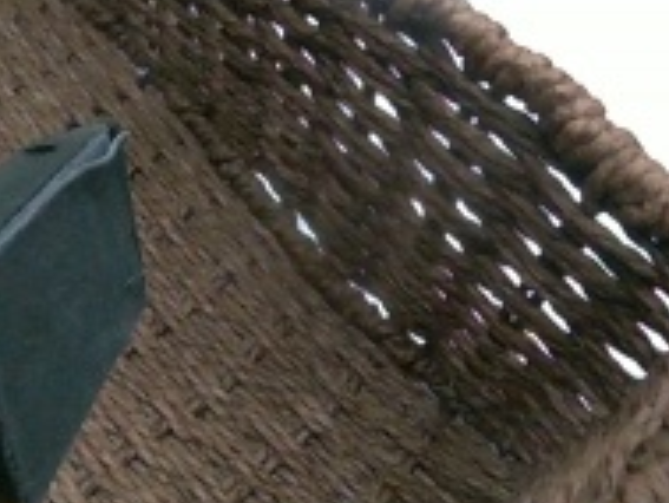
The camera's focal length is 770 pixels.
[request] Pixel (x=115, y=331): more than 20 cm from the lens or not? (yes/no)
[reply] No
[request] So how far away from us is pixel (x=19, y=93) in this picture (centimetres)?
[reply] 26.3 cm
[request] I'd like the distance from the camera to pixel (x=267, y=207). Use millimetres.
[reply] 245 mm
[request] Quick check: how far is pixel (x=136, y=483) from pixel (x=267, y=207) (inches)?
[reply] 3.6 in
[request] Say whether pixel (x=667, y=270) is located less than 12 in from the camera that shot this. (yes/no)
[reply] Yes
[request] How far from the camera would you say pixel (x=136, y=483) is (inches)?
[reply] 7.9 in
